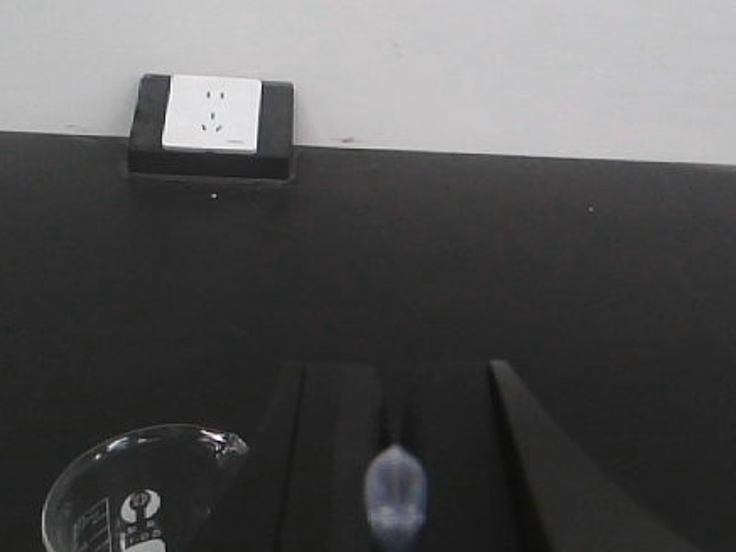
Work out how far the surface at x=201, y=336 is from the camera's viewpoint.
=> 0.546 m
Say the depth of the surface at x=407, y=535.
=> 0.085 m
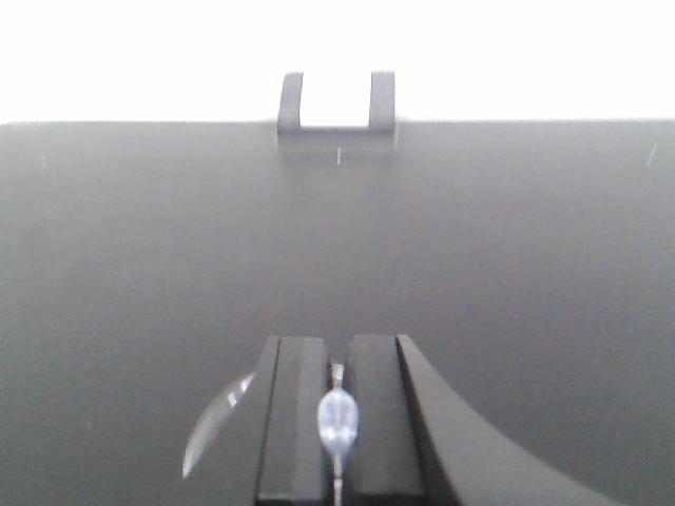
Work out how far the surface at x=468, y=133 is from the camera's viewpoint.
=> 0.661 m
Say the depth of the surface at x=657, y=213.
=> 0.482 m
